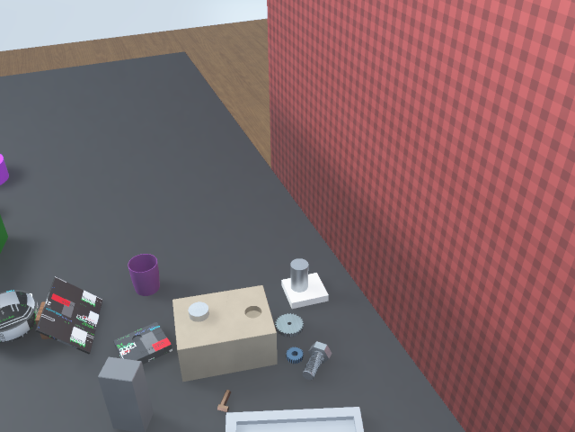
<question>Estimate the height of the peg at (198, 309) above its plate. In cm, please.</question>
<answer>1.2</answer>
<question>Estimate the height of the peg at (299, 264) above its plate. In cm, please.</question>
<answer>5.3</answer>
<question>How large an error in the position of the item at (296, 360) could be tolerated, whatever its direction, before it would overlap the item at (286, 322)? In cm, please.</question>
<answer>3.0</answer>
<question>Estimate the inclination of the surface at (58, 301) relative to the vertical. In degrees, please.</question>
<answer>48</answer>
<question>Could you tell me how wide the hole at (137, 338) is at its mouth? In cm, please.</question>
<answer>1.6</answer>
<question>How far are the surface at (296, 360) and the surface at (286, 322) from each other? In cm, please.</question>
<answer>8.4</answer>
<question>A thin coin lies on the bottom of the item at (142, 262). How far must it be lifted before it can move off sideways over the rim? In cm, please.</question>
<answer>5.5</answer>
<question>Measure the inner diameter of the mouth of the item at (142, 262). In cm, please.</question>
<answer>5.0</answer>
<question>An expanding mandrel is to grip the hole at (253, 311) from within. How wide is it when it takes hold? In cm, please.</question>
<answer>2.8</answer>
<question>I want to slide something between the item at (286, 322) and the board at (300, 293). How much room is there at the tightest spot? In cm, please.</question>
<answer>1.9</answer>
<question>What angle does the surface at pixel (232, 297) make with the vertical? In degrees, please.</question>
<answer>90</answer>
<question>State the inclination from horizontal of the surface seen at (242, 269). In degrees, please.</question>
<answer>0</answer>
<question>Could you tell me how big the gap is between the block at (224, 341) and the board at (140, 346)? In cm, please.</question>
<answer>1.1</answer>
